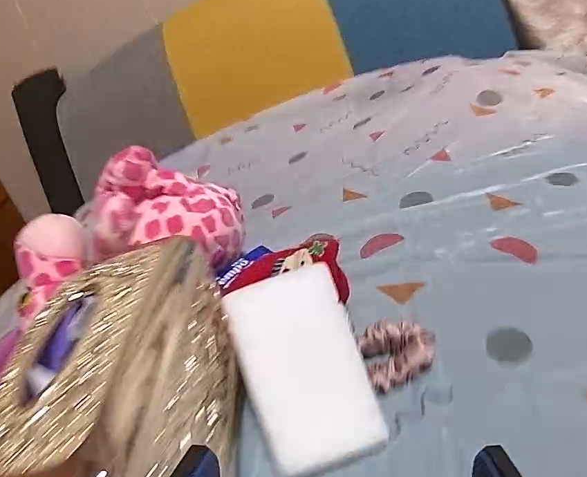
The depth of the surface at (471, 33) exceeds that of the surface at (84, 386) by 0.657 m.
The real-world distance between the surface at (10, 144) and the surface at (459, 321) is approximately 1.596 m.
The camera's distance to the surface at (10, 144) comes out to 1.281 m.
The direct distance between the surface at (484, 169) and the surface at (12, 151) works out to 1.539 m.
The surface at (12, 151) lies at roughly 1.295 m from the camera.
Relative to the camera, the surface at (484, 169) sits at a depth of 0.383 m.
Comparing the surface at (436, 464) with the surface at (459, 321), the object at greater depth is the surface at (459, 321).
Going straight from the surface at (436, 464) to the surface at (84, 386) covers 0.163 m.
